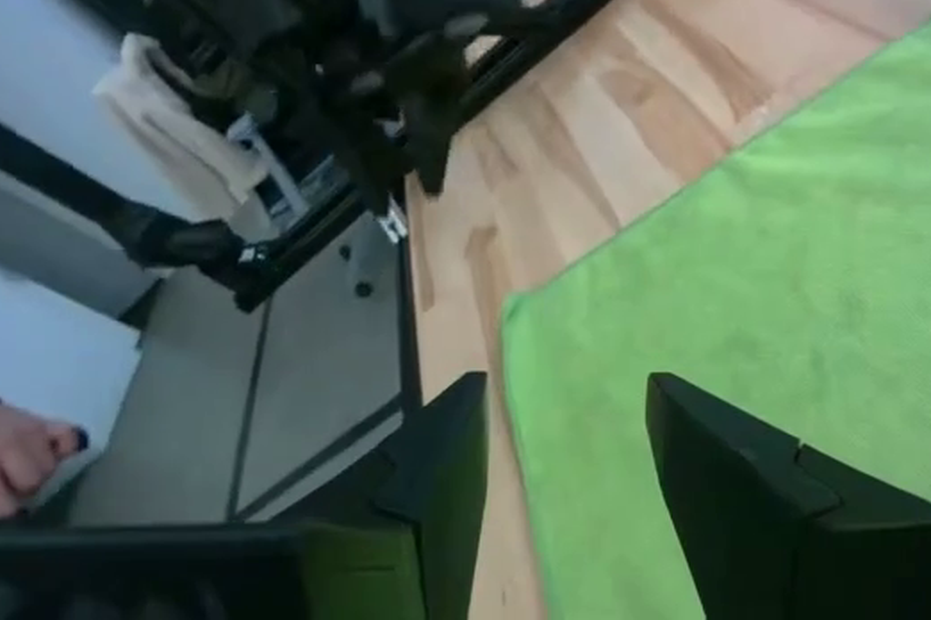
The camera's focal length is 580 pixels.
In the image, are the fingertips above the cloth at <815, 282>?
No.

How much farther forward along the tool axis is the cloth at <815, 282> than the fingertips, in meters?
0.171

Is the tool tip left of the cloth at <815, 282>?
Yes.

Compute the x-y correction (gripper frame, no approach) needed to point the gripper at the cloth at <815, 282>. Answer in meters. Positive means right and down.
(0.130, 0.038)

